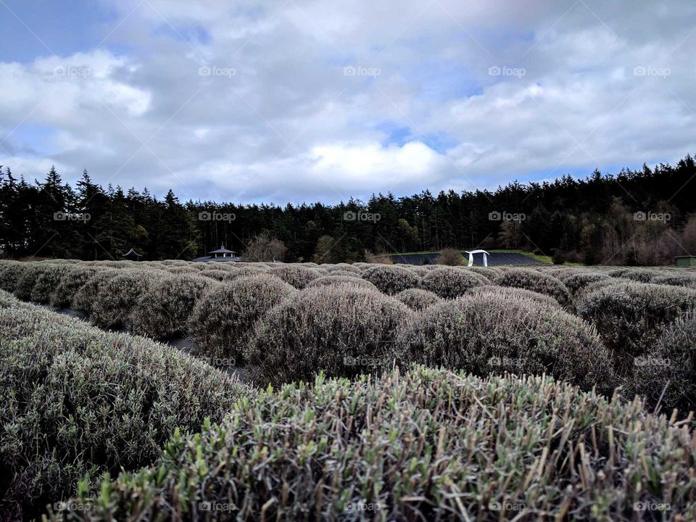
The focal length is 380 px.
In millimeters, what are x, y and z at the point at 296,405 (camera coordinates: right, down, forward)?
(-246, 687, 1826)

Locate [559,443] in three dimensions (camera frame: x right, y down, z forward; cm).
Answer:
(92, 79, 167)

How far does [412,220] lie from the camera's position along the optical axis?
78.9 meters

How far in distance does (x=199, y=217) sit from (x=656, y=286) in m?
79.9

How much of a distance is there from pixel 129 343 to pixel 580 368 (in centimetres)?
489

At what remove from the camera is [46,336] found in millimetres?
4207

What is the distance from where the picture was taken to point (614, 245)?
46.5 metres

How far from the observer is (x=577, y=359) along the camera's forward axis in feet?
13.3

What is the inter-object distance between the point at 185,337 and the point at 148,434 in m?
5.70

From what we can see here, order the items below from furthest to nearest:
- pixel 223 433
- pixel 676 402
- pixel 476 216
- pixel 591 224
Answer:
1. pixel 476 216
2. pixel 591 224
3. pixel 676 402
4. pixel 223 433

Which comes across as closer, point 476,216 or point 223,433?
point 223,433

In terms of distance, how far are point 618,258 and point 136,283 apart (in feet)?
167

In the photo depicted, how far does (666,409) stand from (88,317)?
12.3 meters

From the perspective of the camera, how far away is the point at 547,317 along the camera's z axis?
442cm

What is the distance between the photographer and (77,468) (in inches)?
112

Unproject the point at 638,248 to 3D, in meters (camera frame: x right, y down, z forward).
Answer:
(32.29, -1.41, 42.75)

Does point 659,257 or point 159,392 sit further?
point 659,257

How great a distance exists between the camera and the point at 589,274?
40.8 feet

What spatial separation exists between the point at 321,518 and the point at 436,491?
39cm

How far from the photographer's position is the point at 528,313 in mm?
4359

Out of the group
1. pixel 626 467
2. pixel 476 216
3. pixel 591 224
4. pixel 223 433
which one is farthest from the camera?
pixel 476 216

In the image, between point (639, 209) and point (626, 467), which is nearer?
point (626, 467)

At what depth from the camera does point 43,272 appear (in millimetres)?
14648
